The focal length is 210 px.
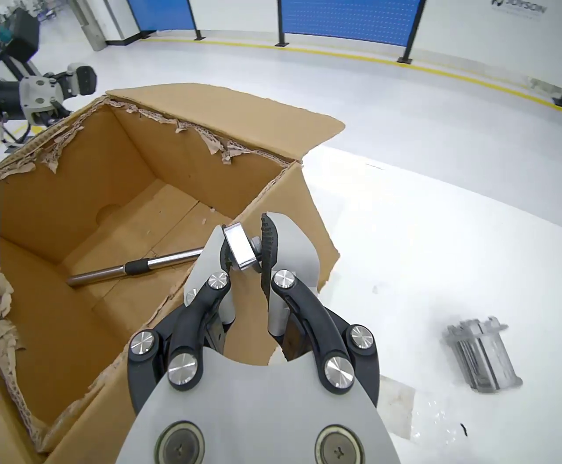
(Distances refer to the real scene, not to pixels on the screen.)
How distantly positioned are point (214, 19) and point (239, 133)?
12.314ft

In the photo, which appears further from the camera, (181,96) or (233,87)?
(233,87)

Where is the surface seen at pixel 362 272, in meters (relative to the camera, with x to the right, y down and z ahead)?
(0.131, 0.056, 0.275)

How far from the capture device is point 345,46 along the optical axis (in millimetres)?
2114

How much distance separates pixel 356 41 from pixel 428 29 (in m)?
0.673

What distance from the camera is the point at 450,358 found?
21.4 centimetres

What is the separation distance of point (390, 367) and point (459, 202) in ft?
0.890

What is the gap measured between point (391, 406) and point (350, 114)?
5.992ft

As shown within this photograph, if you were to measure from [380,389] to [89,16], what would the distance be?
207.45 inches

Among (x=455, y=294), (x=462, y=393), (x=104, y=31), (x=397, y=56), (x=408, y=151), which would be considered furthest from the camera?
(x=104, y=31)

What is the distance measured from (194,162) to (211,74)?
2.548 meters

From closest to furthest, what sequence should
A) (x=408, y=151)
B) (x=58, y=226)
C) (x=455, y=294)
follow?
(x=455, y=294) < (x=58, y=226) < (x=408, y=151)

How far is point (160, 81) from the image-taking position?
2.295 meters

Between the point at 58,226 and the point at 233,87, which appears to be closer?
the point at 58,226

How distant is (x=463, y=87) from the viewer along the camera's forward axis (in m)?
1.596

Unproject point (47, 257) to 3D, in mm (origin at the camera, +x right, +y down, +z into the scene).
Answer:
(-338, 40, 329)

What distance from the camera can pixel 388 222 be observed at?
30.7cm

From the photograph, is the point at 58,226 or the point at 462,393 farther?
the point at 58,226

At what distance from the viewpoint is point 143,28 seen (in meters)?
3.262

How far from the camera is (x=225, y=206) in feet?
1.043

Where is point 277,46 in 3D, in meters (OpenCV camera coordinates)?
(0.182, -2.213, 2.391)

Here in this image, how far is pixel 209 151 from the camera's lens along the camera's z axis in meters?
0.245

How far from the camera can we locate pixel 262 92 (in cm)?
188.7
